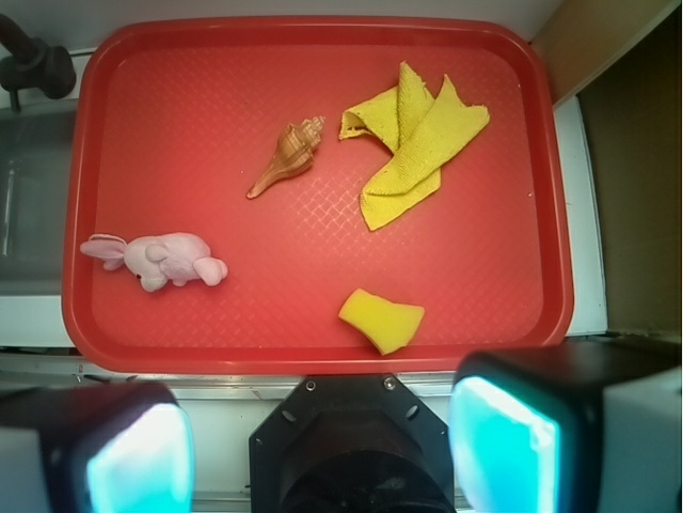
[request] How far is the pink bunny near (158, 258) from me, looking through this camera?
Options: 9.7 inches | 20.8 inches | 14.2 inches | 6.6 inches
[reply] 9.7 inches
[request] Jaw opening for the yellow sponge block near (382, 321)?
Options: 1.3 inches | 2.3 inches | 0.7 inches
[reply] 1.3 inches
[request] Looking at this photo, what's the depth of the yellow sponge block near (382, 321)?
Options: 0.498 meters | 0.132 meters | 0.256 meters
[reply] 0.256 meters
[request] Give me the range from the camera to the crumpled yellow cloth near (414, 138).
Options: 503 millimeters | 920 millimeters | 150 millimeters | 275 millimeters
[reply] 275 millimeters
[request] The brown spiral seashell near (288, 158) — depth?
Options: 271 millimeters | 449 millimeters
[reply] 271 millimeters
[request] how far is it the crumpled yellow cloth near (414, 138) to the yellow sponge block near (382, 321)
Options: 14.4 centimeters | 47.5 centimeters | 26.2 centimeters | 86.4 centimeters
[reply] 14.4 centimeters
